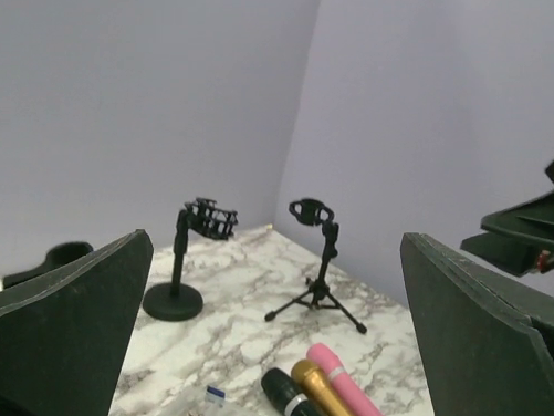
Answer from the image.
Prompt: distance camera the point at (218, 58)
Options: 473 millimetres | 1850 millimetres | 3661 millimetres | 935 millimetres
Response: 935 millimetres

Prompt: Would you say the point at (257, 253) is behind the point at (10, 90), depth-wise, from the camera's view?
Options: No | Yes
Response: Yes

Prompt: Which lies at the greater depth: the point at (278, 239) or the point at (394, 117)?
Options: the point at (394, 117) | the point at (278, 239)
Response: the point at (278, 239)

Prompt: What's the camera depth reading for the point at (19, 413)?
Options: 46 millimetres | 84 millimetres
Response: 84 millimetres

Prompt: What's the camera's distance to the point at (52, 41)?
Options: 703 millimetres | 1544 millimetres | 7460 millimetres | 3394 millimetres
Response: 703 millimetres

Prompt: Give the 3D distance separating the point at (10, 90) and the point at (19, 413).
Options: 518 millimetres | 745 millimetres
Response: 745 millimetres

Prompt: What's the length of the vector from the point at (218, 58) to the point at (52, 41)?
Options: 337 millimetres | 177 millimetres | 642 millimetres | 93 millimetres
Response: 337 millimetres

